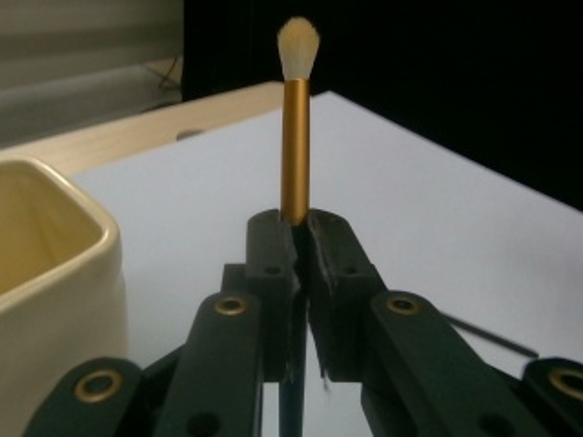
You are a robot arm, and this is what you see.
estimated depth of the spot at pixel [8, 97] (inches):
59
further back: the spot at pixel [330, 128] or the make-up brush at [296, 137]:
spot at pixel [330, 128]
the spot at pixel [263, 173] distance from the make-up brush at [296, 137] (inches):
13
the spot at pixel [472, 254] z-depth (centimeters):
38
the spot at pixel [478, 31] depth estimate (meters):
0.97
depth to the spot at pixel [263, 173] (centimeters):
40
